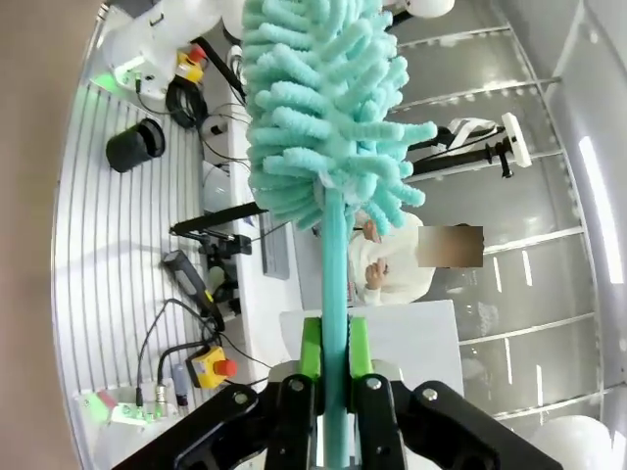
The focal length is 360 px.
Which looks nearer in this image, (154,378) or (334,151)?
(334,151)

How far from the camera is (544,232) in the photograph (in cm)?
230.9

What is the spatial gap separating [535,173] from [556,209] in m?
0.32

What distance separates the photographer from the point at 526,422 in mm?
2169

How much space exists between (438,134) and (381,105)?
1.28 meters

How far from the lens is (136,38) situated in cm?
57.7

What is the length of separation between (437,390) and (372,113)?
9.8 centimetres

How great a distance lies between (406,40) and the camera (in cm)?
285.2

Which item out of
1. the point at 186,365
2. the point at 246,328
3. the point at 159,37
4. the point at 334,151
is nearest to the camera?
the point at 334,151

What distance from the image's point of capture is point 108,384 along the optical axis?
0.52 metres

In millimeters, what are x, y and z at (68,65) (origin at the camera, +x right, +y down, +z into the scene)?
(-357, -254, 379)

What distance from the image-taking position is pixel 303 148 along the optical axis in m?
0.12

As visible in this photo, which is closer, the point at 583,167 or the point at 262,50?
the point at 262,50

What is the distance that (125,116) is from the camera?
66.6 cm

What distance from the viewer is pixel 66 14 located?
1.183 feet

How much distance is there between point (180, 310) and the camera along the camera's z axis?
2.450 feet

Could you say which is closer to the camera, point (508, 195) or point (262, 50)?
point (262, 50)

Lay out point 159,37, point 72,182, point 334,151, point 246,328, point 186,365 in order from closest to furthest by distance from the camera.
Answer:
1. point 334,151
2. point 72,182
3. point 159,37
4. point 186,365
5. point 246,328

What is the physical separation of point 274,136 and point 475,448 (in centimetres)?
11.9

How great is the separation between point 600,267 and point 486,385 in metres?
1.27

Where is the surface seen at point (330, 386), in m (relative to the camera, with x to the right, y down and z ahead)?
(0.006, 0.054, 0.123)

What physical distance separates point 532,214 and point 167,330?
2611 mm

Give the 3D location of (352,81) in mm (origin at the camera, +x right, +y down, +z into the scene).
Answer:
(14, -60, 125)
